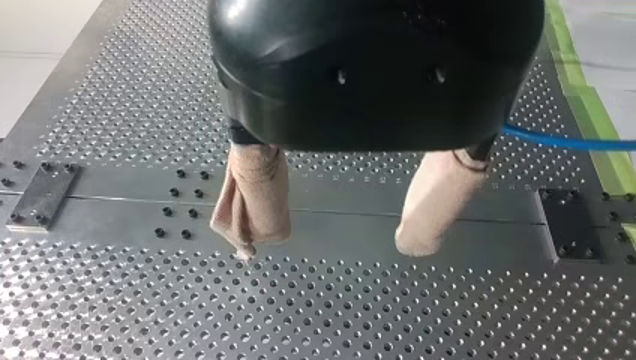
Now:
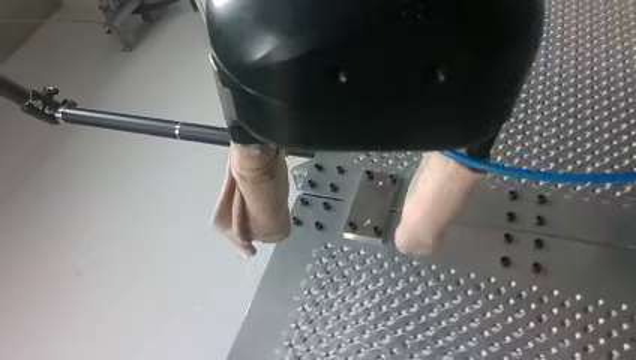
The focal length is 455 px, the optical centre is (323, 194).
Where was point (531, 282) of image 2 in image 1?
[180, 247]
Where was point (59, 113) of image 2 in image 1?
out of view
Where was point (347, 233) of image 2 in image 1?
[10, 225]
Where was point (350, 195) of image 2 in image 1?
[22, 188]
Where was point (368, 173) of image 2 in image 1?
[43, 165]
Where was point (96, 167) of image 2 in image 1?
out of view
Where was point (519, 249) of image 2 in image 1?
[176, 220]
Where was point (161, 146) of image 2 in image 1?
out of view
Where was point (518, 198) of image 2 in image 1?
[186, 176]
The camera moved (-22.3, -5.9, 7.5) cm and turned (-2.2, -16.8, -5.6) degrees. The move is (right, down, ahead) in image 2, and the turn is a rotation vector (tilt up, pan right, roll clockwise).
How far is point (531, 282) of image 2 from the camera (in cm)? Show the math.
Same point in image 1: (180, 247)
Lens distortion: small
Corrected for the turn = (180, 247) rotated by (2.2, 16.8, 5.6) degrees = (315, 220)
Shift in x = 315 - 531 = -216 px
Pixels from centre = 315 - 323 = -8 px
Depth = (focal length * move right - pixels from centre * move ahead) / shift = (455 * (-22.3) - (-8) * 7.5) / (-216) = (-10146.5 - (-60)) / (-216) = -10086.5 / (-216) = 46.7 cm
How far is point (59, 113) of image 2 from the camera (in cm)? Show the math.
Same point in image 1: out of view, so can't triangulate
Depth by eye ~ 82.8 cm
